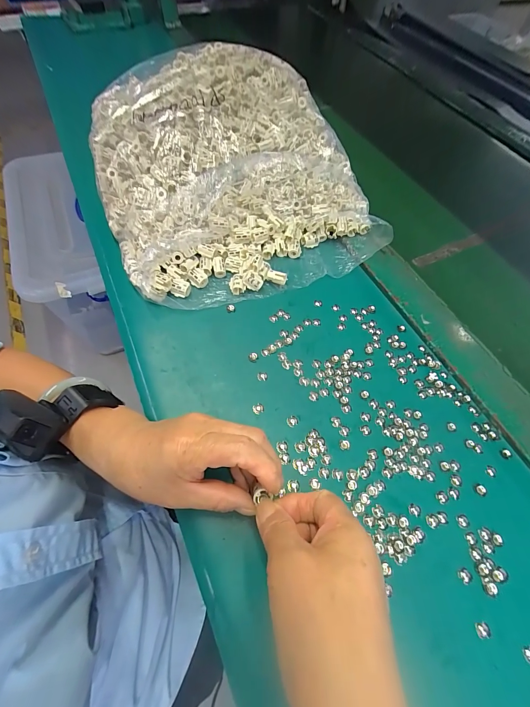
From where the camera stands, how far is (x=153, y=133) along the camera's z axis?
1.311 feet

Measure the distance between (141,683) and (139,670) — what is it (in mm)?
15

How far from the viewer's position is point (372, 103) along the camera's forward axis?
822 millimetres

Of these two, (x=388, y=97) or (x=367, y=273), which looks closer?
(x=367, y=273)

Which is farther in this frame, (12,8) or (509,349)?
(12,8)

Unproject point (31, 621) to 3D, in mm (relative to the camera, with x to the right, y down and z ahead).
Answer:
(-138, 158, 181)

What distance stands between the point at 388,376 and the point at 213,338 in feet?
0.626

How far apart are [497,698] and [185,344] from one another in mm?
364

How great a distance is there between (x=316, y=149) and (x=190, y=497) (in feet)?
1.498

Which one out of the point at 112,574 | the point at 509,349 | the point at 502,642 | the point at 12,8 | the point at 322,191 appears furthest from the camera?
the point at 12,8

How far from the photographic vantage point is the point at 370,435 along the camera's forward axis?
293 mm

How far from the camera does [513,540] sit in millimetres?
256

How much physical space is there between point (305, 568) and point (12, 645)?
0.552 ft

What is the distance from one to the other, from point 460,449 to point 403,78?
35.63 inches

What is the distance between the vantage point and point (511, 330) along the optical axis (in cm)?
36.8

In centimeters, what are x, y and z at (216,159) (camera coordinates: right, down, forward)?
(-6.3, -25.5, 40.3)

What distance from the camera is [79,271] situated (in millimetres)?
828

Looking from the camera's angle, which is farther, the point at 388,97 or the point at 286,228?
the point at 388,97

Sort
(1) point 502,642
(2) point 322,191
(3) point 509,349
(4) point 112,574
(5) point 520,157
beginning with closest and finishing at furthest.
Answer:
(1) point 502,642 < (4) point 112,574 < (3) point 509,349 < (2) point 322,191 < (5) point 520,157

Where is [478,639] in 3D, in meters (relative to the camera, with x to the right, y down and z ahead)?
(0.156, 0.208, 0.224)

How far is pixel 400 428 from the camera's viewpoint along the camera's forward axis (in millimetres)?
297

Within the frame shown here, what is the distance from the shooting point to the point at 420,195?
50.3 cm

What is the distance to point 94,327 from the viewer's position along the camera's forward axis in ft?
3.518
